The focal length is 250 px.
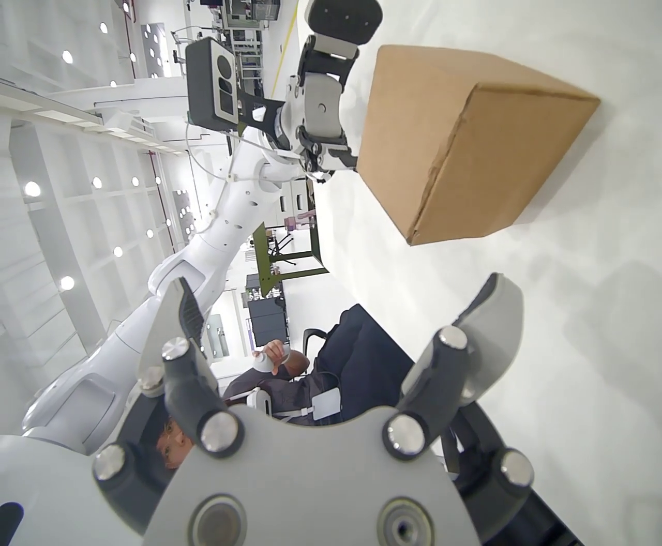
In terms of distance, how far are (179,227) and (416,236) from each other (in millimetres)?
7860

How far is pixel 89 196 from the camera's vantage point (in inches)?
187.09

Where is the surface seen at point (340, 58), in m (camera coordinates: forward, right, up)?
(0.212, 0.018, 0.184)

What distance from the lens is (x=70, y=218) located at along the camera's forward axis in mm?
4317

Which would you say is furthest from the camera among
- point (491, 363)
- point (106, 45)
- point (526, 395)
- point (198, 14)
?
point (106, 45)

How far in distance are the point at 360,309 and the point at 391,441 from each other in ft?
2.403

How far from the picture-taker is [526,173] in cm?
11.9

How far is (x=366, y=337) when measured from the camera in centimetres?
67.9

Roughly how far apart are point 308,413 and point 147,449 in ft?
2.651

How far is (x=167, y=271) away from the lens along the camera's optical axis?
0.402m

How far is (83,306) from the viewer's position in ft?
13.996

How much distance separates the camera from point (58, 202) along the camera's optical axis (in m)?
4.109

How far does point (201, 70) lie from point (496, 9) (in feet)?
0.713

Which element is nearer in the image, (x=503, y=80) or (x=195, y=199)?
(x=503, y=80)

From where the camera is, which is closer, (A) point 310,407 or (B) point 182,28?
(A) point 310,407

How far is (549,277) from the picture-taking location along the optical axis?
13.8 centimetres

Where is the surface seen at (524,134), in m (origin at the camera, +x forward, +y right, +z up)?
(0.101, 0.090, 0.057)

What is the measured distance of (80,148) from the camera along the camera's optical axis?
471.5 cm

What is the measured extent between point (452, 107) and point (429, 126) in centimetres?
1.5

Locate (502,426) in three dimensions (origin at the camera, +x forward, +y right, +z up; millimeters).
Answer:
(190, 153, -137)

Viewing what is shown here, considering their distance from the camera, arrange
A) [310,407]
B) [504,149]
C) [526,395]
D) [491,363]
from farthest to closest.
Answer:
[310,407], [526,395], [504,149], [491,363]

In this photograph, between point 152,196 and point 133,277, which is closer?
point 133,277

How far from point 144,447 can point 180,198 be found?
7845 mm
